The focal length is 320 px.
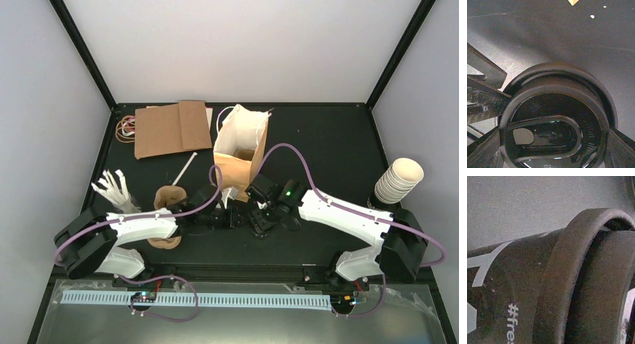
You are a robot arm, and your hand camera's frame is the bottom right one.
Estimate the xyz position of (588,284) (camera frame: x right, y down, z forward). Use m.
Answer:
(0.011, 0.007, 0.095)

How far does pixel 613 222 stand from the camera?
119 mm

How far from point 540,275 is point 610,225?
0.036 m

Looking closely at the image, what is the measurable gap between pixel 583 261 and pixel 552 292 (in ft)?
0.045

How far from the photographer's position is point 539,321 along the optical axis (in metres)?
0.092

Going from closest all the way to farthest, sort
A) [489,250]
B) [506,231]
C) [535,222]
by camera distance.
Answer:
[489,250], [506,231], [535,222]

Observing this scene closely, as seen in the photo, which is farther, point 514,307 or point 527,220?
point 527,220

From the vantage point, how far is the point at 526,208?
0.739 ft

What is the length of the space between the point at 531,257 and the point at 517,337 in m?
0.028

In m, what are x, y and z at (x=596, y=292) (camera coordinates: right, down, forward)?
(0.013, 0.009, 0.093)

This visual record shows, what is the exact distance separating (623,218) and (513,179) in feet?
0.367

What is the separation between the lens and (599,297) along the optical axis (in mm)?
92

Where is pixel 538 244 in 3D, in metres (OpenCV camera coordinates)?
(-0.005, -0.005, 0.115)

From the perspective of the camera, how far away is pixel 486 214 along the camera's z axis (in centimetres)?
19.5

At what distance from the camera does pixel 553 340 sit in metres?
0.088

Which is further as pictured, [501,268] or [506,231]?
[506,231]

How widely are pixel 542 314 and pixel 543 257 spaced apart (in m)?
0.023

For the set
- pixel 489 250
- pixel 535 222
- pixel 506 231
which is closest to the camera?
pixel 489 250

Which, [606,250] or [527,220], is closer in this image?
[606,250]

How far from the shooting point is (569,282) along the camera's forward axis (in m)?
0.091

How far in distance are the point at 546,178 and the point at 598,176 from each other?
8.6 cm

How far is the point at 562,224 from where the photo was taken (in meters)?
0.262

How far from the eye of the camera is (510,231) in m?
0.212
